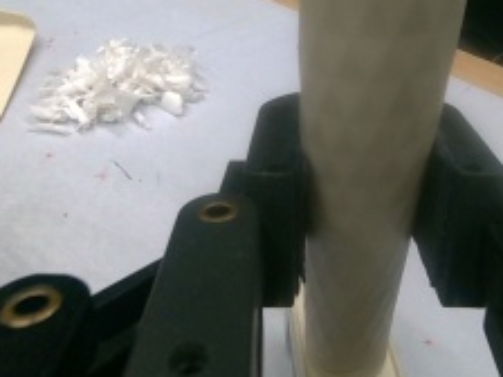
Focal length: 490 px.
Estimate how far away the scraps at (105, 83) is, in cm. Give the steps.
Real span ≈ 12.3 cm
Opposite edges: (40, 94), (195, 69)
Span in the image = √((195 − 40)² + (94 − 69)²) = 157 px
Depth = focal length × real span / span in the image = 490 × 12.3 / 157 = 38.4 cm
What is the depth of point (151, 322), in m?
0.052
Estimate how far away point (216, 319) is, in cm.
5.2
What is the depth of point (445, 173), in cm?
7.9
